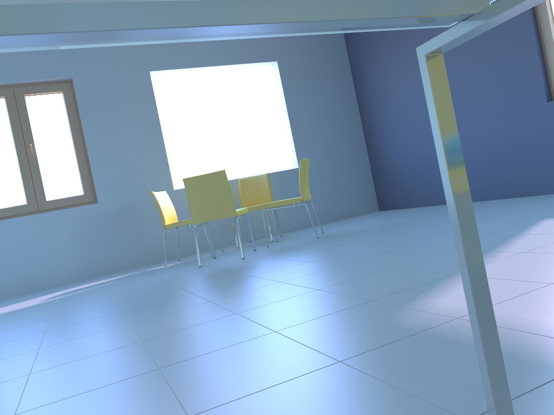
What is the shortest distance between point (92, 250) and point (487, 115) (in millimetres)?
3884

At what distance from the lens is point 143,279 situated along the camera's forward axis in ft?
12.1

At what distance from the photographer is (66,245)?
461 cm

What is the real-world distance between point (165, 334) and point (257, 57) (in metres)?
4.38

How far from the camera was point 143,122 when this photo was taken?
4.96m

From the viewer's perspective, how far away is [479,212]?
355cm

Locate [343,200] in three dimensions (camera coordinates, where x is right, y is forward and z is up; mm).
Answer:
(802, 5803, 88)

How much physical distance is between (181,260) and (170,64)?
2092 mm

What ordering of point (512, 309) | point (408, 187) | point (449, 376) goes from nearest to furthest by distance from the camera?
point (449, 376) → point (512, 309) → point (408, 187)

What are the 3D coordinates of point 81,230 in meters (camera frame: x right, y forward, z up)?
(-1.90, 4.67, -0.22)

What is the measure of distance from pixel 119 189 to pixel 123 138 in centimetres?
52

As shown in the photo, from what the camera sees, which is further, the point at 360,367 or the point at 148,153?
the point at 148,153

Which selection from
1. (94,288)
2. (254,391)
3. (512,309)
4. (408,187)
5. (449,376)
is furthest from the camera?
(408,187)

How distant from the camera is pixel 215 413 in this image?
945 millimetres

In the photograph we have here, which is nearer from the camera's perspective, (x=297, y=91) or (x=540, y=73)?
(x=540, y=73)

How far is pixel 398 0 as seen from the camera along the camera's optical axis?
52 centimetres

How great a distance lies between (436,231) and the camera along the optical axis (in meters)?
2.98

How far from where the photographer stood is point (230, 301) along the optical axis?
81.7 inches

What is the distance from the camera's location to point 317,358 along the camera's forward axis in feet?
3.73

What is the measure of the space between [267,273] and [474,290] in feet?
6.79

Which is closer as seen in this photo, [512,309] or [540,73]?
[512,309]

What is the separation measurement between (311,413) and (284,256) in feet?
8.01

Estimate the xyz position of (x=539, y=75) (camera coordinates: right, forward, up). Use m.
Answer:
(2.03, 3.71, 1.02)
